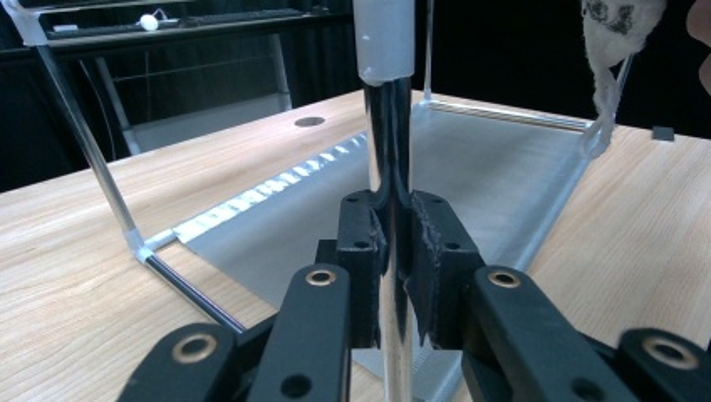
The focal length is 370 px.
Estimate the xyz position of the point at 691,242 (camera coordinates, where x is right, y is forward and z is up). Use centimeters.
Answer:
(25.5, 27.5, -3.1)

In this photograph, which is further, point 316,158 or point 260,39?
point 260,39

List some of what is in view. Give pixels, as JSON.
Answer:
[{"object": "cloth", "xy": [616, 37]}]

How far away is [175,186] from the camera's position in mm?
421

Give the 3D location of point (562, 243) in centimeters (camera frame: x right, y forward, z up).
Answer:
(16.2, 28.5, -3.3)

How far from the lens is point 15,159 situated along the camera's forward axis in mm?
1359

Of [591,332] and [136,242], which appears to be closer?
[591,332]

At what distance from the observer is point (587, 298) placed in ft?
0.769

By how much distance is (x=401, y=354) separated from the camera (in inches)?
4.23

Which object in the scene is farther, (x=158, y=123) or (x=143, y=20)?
(x=158, y=123)

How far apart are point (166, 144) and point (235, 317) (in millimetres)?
1615

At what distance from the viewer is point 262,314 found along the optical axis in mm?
242

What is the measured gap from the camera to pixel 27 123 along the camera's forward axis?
132.7 centimetres

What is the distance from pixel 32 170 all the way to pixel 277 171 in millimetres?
1487

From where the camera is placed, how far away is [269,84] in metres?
1.859

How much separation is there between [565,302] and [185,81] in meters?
1.845

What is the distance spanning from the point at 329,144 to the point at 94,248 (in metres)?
0.293

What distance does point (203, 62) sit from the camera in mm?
1710
